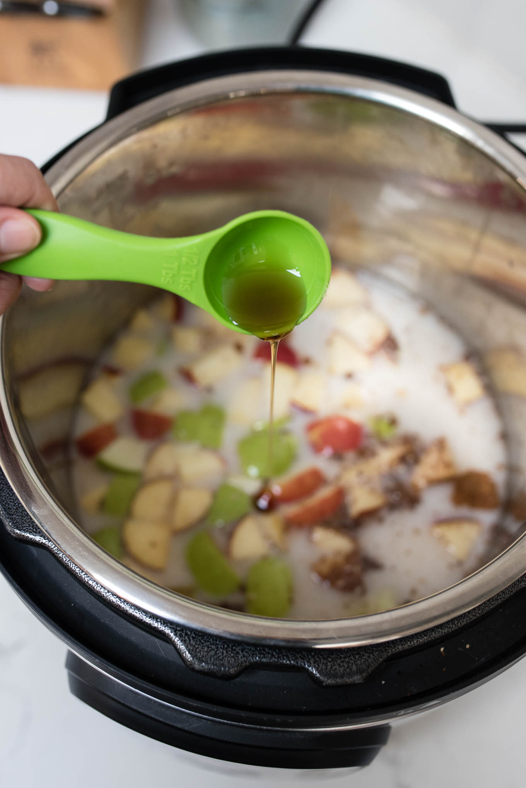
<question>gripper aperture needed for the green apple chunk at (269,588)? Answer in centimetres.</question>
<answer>around 2.0 cm</answer>
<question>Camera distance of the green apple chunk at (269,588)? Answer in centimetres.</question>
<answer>around 38.5 cm</answer>
